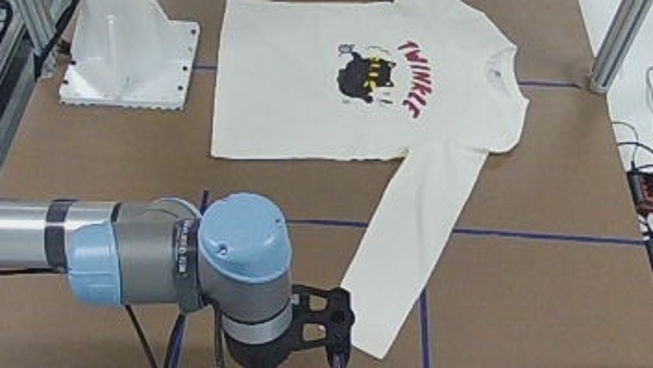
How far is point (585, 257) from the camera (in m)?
1.204
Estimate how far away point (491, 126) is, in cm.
138.4
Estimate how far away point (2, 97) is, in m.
2.611
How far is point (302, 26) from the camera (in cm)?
156.3
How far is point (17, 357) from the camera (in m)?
1.089
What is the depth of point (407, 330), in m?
1.123
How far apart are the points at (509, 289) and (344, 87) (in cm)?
55.8
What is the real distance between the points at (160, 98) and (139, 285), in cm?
88.9
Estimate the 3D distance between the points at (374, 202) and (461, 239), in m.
0.172
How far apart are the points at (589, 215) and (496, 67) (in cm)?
41.1
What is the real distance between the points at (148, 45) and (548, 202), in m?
0.848
